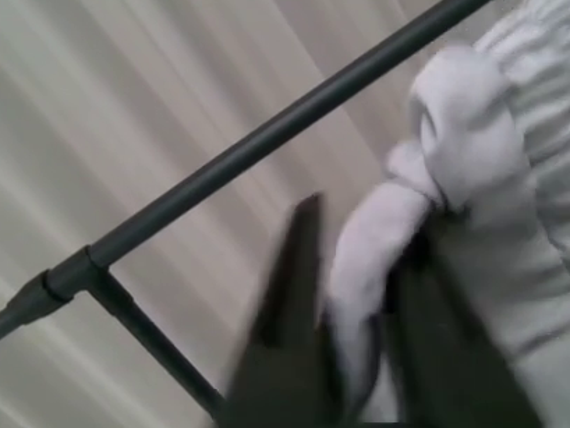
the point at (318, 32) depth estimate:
0.951 m
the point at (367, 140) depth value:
1.025 m
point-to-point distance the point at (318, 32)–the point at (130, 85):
0.405 m
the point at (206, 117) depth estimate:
0.974 m
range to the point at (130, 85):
0.940 m
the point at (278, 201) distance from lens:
1.050 m
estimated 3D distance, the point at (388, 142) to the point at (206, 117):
0.407 m
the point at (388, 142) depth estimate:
1.024 m
